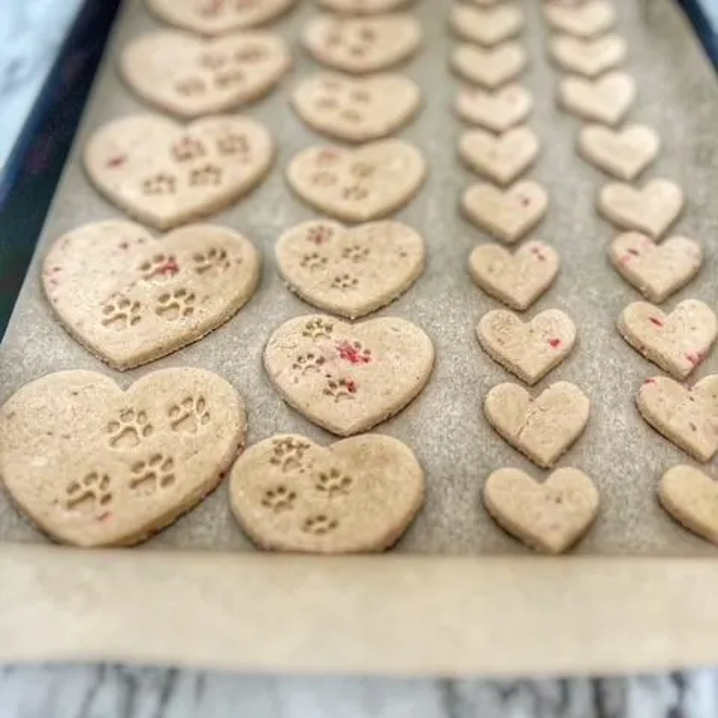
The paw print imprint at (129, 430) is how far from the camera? 19.0 inches
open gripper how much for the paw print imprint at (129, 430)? 0.5 inches
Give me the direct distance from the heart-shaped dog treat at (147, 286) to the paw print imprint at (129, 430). 2.4 inches
